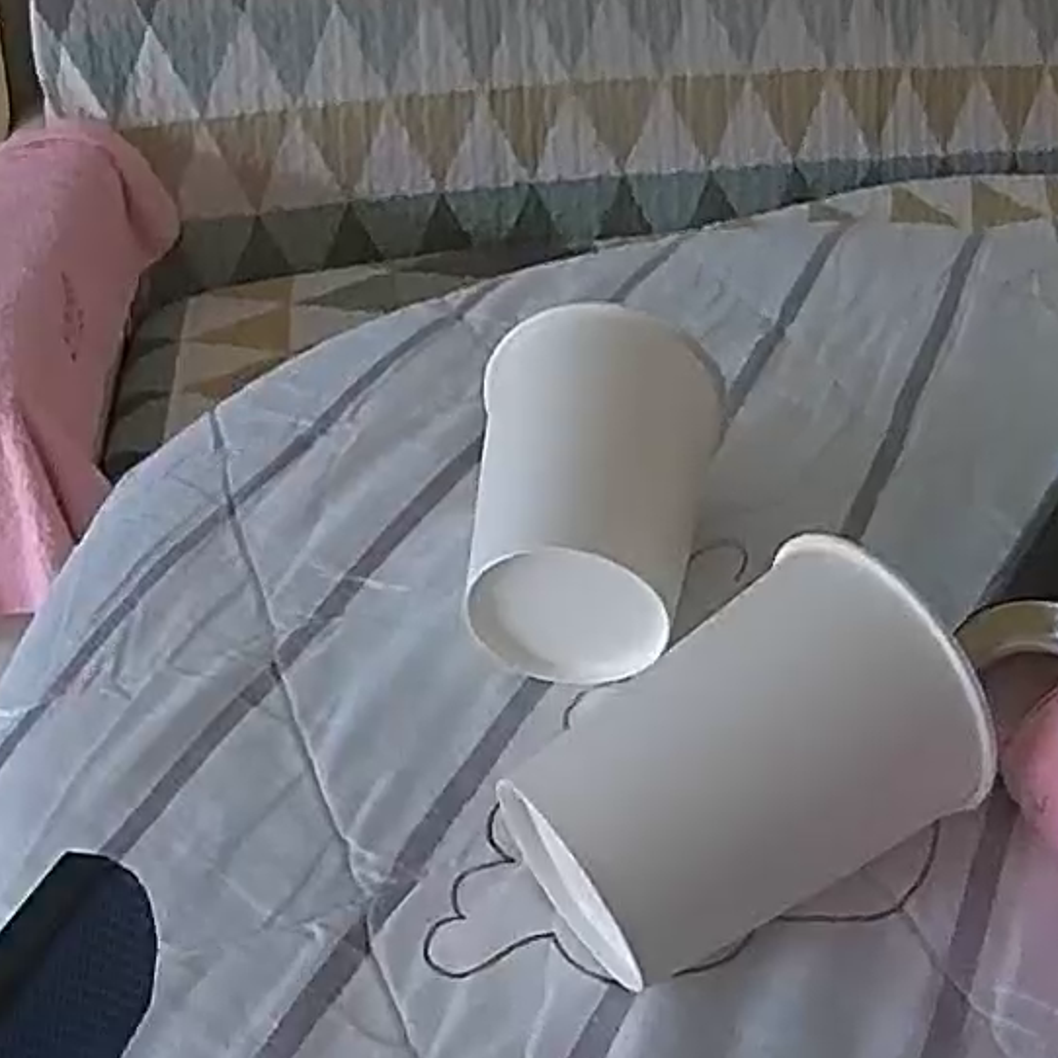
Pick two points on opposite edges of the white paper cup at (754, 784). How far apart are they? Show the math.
Real size ≈ 5.8 cm
Edge pixels: (673, 649), (818, 890)
Size in the image = √((818 − 673)² + (890 − 649)²) = 281 px
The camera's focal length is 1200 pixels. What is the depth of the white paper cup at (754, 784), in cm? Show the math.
Depth = focal length × real size ÷ size in the image = 1200 × 5.8 ÷ 281 = 24.8 cm
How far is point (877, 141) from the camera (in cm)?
142.6
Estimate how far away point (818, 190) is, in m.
1.429
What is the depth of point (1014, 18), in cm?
141.3
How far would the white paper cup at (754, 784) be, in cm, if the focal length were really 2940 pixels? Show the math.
Depth = focal length × real size ÷ size in the image = 2940 × 5.8 ÷ 281 = 60.7 cm
